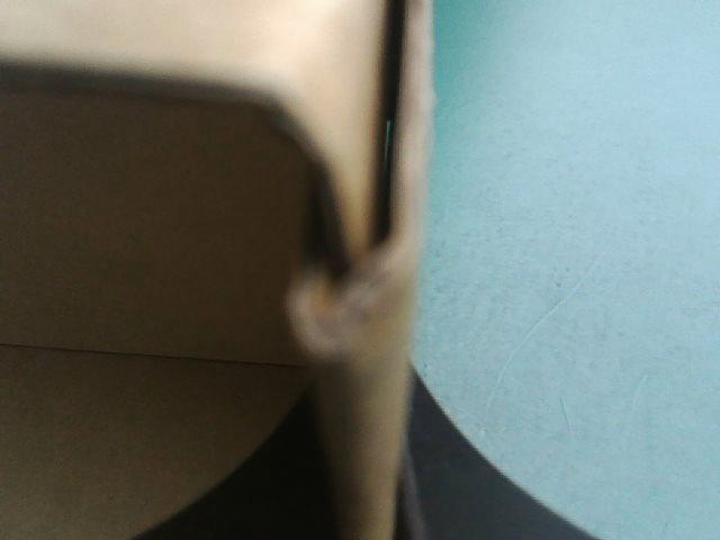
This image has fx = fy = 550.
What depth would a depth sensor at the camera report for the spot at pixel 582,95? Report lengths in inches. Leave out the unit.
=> 12.6
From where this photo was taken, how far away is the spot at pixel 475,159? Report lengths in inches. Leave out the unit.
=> 11.6
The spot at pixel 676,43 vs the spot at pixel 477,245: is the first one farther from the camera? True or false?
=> true
